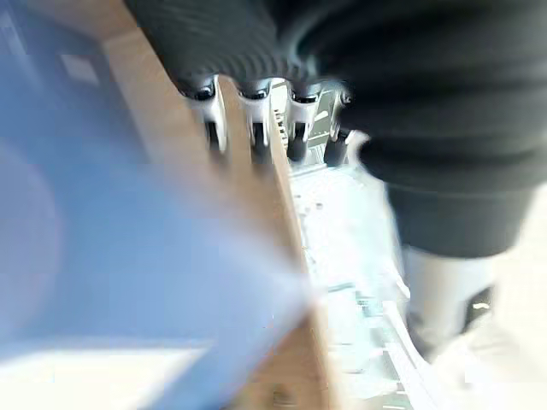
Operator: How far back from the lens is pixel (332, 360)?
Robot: 15.6 centimeters
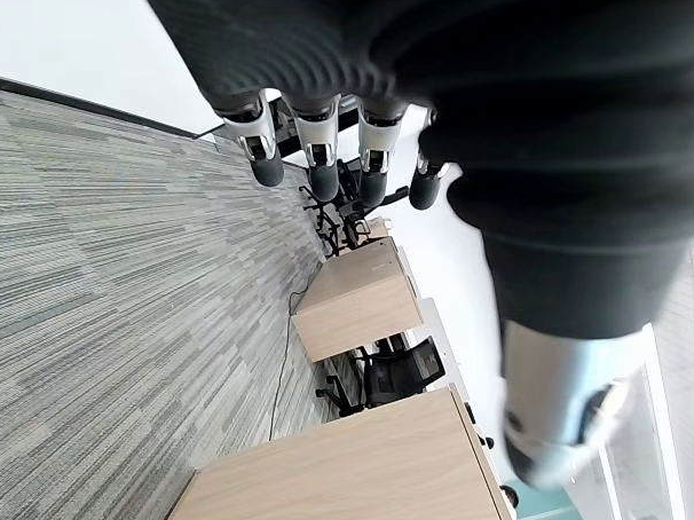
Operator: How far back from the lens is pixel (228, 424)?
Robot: 134.8 centimeters
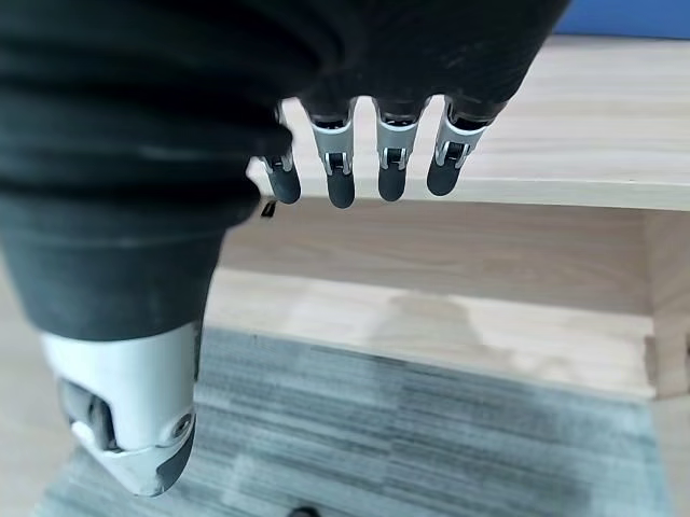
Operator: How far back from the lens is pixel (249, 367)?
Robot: 66.8 centimeters
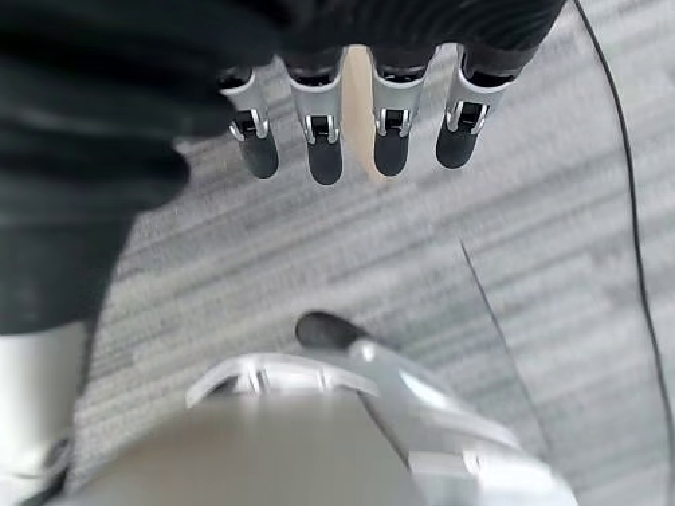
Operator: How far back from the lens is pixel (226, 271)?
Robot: 64.5 centimeters
